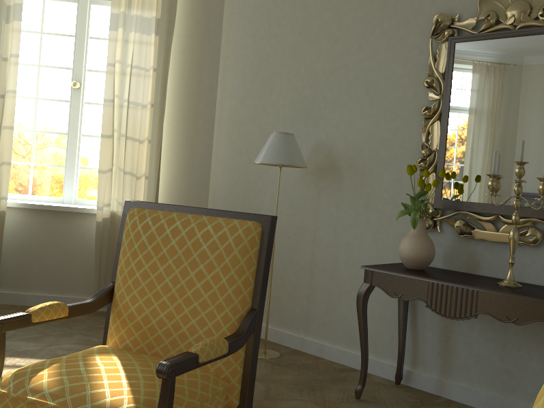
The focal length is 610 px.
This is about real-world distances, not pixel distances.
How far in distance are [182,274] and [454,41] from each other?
2344 millimetres

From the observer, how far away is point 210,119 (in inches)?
204

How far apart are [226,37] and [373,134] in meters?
1.77

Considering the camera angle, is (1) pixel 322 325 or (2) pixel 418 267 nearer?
(2) pixel 418 267

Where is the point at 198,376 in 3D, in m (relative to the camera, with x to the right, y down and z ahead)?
(-0.23, 0.56, 1.97)

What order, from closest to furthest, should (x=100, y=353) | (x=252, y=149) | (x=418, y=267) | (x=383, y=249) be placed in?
(x=100, y=353), (x=418, y=267), (x=383, y=249), (x=252, y=149)

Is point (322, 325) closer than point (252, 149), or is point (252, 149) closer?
point (322, 325)

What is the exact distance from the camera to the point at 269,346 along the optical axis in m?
4.48

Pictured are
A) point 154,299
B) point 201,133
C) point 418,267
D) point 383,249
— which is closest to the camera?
point 154,299

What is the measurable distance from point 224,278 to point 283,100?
274 cm

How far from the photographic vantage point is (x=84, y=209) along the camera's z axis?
514 cm

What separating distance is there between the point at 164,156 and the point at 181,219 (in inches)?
119

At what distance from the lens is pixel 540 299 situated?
8.99ft

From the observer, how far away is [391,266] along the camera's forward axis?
351 cm

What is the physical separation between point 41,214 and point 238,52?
2.14 metres

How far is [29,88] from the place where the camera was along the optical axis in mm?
5455

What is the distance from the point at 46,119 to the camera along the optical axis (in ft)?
17.9

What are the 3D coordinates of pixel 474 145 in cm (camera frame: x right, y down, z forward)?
(118, -34, 350)

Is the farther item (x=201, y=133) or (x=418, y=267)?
(x=201, y=133)

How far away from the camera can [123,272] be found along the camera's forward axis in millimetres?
2329

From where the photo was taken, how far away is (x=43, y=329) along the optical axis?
4.50 metres

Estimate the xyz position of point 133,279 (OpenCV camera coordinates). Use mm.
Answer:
(-518, 282, 2299)

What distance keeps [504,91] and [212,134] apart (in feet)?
8.42
